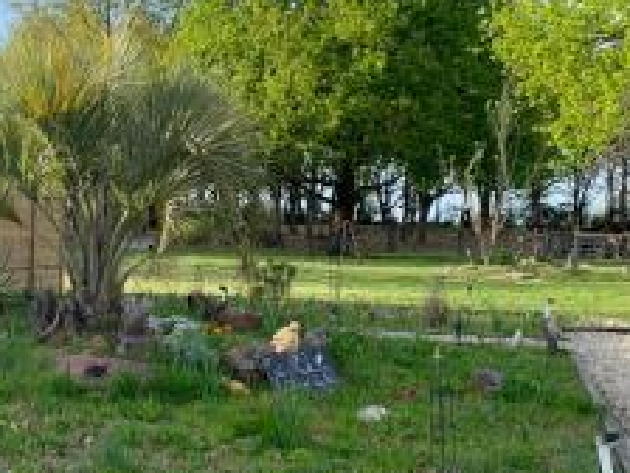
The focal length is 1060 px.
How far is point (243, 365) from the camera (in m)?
7.35
